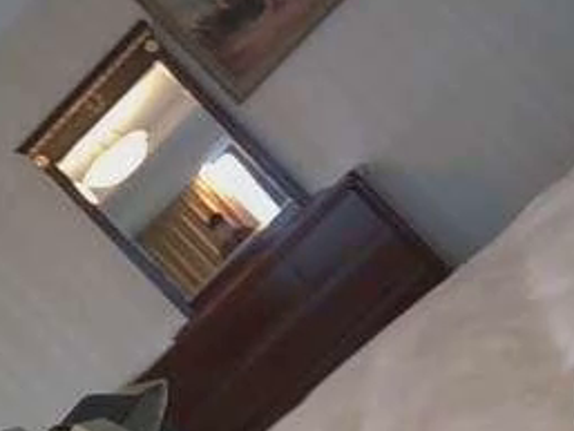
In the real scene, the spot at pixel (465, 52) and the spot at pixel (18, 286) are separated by 2.1 m, point to point.
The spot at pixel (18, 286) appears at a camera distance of 3.7 m.
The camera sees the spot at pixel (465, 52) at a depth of 3.4 m.
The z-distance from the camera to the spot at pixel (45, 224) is 3.7 m.
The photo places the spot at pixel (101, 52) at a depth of 3.6 m.
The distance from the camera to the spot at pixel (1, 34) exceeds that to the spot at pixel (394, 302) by 0.6 m.
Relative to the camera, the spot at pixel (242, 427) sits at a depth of 3.1 m.
